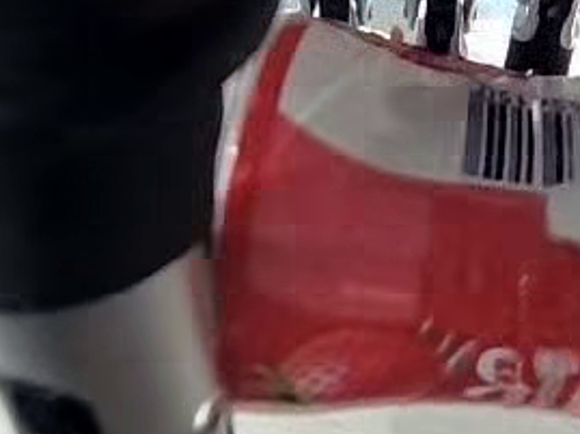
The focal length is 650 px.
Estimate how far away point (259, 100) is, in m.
0.087
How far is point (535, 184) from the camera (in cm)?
9.0
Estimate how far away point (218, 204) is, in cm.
8.1
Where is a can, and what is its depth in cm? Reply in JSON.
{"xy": [453, 229], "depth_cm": 8.6}
